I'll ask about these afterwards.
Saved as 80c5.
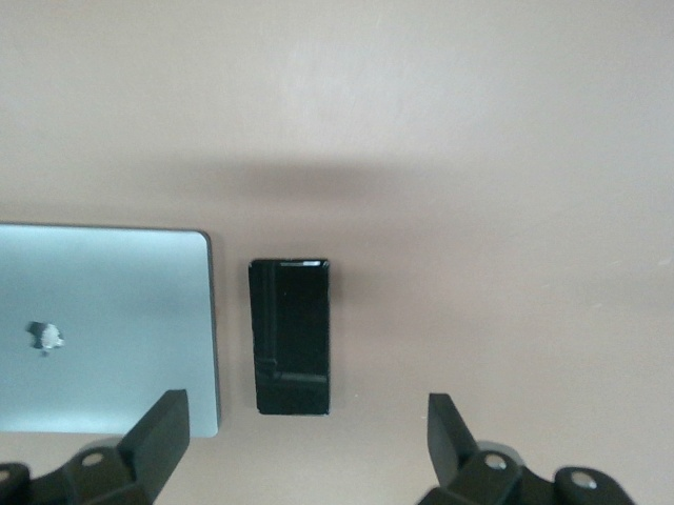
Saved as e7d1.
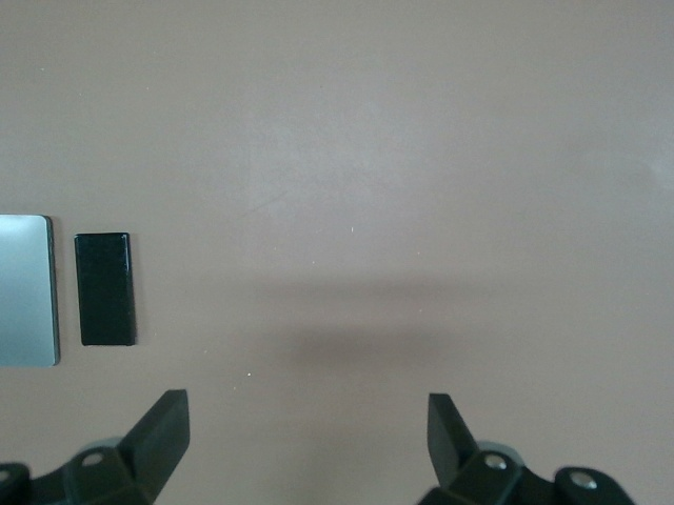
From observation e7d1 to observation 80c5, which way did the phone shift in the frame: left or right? right
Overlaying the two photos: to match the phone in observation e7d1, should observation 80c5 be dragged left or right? left
